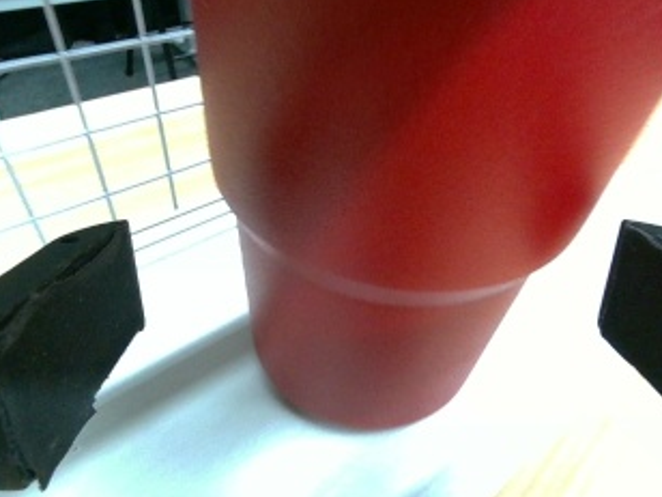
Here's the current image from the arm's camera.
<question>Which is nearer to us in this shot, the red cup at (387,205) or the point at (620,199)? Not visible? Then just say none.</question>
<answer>The red cup at (387,205).</answer>
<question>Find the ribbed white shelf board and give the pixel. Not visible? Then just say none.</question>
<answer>none</answer>
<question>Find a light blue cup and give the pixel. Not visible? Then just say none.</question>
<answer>none</answer>
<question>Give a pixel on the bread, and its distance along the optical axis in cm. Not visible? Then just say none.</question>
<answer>none</answer>
